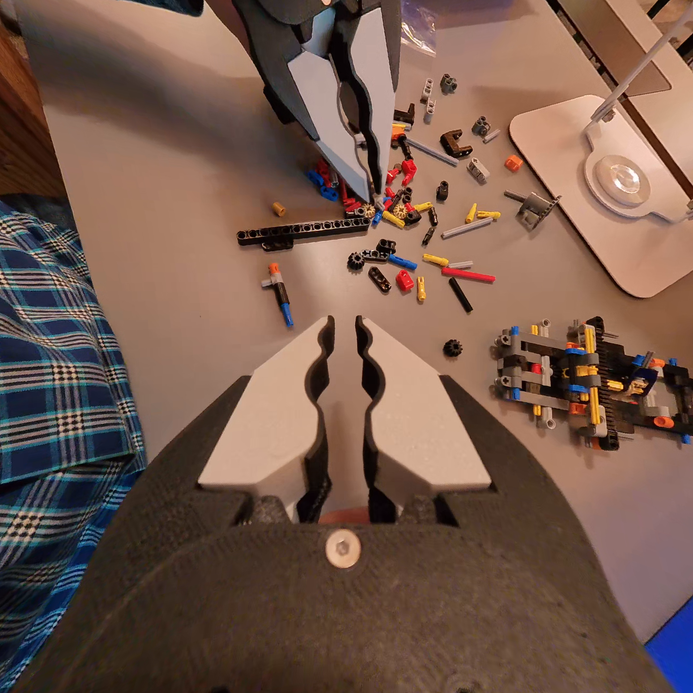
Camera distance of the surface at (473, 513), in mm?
58 mm

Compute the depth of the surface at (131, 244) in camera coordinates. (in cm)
20 cm

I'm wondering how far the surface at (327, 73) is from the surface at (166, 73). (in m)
0.17 m

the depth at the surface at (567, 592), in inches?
2 in

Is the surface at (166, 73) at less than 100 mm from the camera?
no

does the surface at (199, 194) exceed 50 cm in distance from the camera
no

